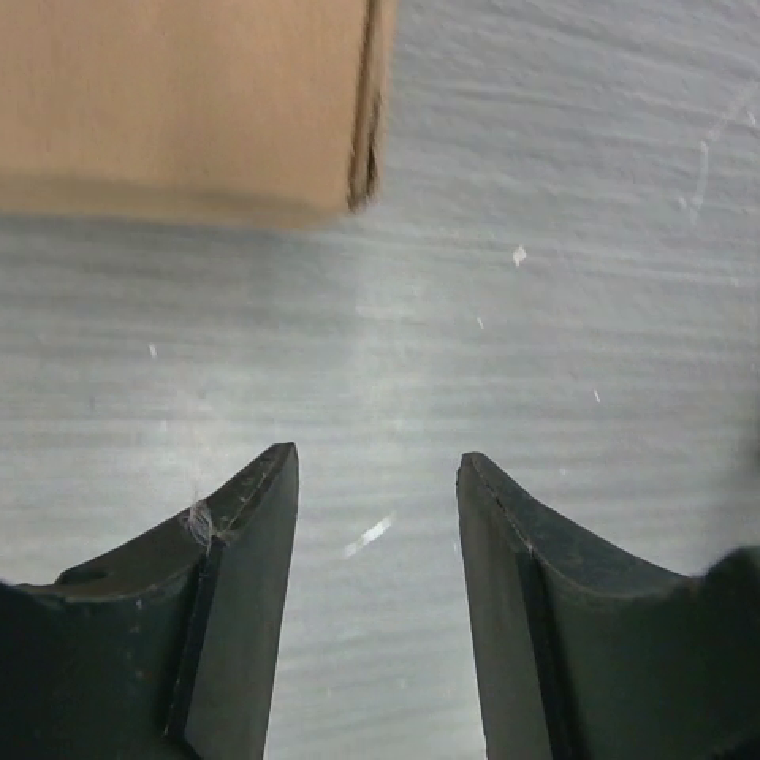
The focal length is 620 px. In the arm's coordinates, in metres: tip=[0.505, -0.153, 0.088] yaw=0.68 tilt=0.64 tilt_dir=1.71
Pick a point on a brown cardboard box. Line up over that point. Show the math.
Brown cardboard box: at (149, 110)
Where the gripper would land: (299, 366)
Error right in the picture ≈ -0.043 m
Error up in the picture ≈ 0.074 m
Picture right, in the arm's axes = (cos(yaw), sin(yaw)) = (cos(0.68), sin(0.68)) = (0.778, 0.629)
Picture up, in the arm's axes = (-sin(yaw), cos(yaw)) = (-0.629, 0.778)
Move = error right · picture right + error up · picture up = -0.043 · (0.778, 0.629) + 0.074 · (-0.629, 0.778) = (-0.080, 0.031) m
Target = tip + move = (0.505, -0.153) + (-0.080, 0.031) = (0.425, -0.122) m
Distance to move = √((-0.080)² + 0.031²) = 0.086 m
Already lined up (within 0.02 m)? 0.086 ≥ 0.02, so no
